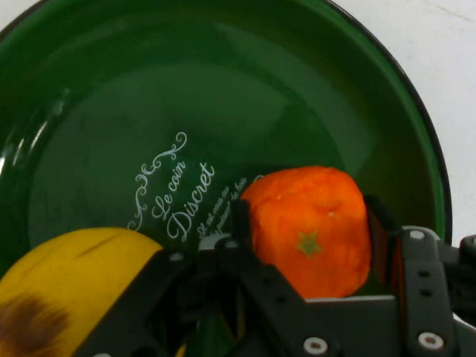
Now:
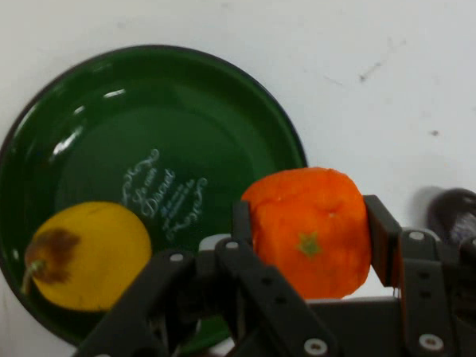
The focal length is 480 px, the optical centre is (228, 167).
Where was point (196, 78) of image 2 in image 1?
[245, 13]
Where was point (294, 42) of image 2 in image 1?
out of view
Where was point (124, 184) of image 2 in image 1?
[137, 190]
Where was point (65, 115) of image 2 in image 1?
[34, 80]
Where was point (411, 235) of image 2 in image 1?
on the gripper
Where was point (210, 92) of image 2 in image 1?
[268, 35]
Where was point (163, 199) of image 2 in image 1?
[200, 212]
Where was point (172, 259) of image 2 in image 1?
on the gripper
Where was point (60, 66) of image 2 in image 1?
[22, 4]
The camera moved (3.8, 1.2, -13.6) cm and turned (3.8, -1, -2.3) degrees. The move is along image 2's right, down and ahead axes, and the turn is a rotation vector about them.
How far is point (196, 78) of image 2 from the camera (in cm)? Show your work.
Match in image 1: (245, 13)
Lens distortion: small
With the camera's turn undone = (245, 13) rotated by (-3.8, 1, 2.3) degrees = (258, 48)
Shift in x = 258 - 196 = 62 px
Pixels from centre = 258 - 228 = 30 px
Depth = (focal length × move right - pixels from centre × move ahead) / shift = (480 × 3.8 - 30 × (-13.6)) / 62 = (1824 - (-408)) / 62 = 2232 / 62 = 36.0 cm
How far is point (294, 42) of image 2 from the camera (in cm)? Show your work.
Match in image 1: out of view, so can't triangulate
Depth by eye ≈ 38.6 cm
